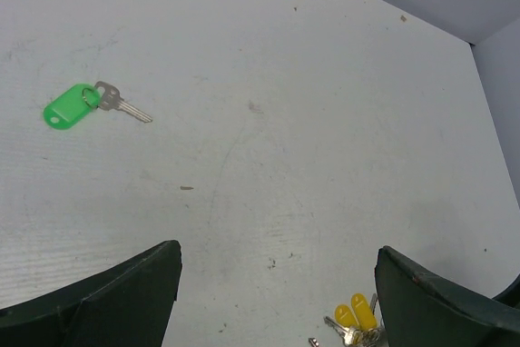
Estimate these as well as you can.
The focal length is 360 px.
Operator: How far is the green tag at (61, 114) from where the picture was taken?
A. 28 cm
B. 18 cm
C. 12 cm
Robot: A
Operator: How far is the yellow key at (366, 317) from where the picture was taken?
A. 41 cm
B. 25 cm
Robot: A
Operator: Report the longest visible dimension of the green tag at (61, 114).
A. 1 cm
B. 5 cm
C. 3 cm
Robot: B
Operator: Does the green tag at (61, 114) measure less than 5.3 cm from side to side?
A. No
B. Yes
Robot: B
